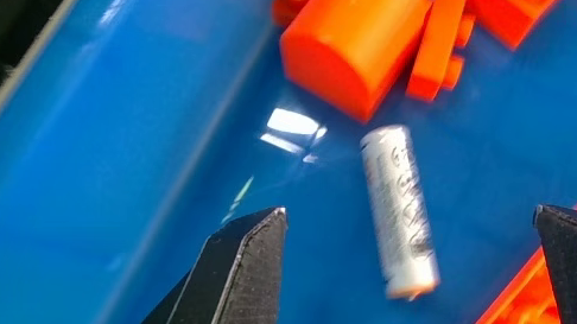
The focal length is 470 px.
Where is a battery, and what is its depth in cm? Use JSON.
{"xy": [398, 210], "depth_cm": 12.8}
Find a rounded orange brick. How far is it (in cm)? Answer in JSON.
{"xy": [350, 31], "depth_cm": 12.4}
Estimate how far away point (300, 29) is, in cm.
12.3
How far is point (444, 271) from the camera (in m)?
0.135
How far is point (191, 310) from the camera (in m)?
0.066
